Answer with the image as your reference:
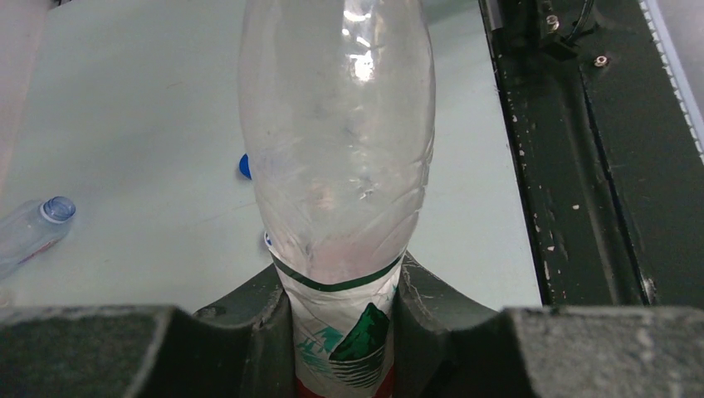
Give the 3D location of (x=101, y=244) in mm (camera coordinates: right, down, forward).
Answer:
(-312, 55, 436)

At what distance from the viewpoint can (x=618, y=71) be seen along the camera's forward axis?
0.965 feet

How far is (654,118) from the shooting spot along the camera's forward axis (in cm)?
27.6

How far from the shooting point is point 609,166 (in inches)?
10.90

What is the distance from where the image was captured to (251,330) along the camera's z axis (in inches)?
1.67

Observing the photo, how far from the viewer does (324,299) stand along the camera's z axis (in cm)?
8.2

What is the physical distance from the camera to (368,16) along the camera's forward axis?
0.239ft

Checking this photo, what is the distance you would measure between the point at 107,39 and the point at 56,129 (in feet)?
0.527

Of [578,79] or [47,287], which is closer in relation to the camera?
[578,79]

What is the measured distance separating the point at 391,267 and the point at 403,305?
11 millimetres

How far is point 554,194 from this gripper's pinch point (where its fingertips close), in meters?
0.215

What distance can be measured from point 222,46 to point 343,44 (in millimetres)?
459

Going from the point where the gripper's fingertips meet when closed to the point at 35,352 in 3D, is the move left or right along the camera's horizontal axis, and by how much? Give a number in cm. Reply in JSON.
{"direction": "left", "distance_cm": 2.6}

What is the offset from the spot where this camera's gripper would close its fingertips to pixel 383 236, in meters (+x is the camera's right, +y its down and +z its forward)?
(0.009, -0.009, -0.067)

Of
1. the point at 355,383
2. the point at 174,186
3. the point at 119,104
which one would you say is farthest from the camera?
the point at 119,104

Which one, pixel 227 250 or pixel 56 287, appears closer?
pixel 227 250

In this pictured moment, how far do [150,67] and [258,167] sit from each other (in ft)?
1.728

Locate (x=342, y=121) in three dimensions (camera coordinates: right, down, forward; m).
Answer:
(-0.002, -0.016, 0.073)

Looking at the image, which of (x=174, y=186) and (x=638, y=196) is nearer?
(x=638, y=196)

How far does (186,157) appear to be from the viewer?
0.429m

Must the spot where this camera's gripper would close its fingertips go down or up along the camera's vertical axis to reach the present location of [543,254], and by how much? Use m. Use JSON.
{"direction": "down", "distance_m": 0.025}

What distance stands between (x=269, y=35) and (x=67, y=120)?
62.0cm

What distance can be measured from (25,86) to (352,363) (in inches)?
31.18

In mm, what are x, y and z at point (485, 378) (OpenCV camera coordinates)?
(11, 15, 30)

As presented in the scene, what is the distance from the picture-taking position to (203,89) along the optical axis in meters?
0.451

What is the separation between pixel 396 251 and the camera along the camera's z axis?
88mm

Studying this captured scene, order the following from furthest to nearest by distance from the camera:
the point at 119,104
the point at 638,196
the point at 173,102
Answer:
1. the point at 119,104
2. the point at 173,102
3. the point at 638,196
